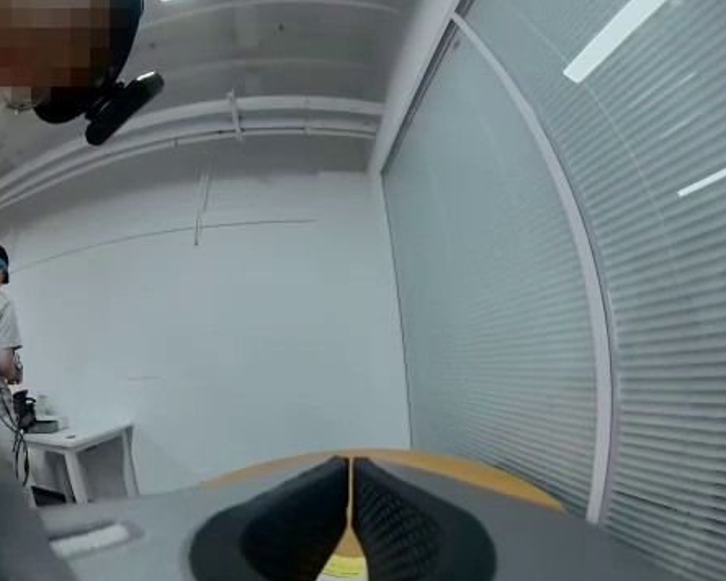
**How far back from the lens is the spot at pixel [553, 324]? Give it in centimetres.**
54.1cm

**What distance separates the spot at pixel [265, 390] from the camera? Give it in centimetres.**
146.1cm

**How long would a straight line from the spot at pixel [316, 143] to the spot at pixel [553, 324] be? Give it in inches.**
94.5in

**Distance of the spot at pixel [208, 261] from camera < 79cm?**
nope

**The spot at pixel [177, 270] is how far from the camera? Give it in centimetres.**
158.8cm

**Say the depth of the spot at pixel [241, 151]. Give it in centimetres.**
202.9cm

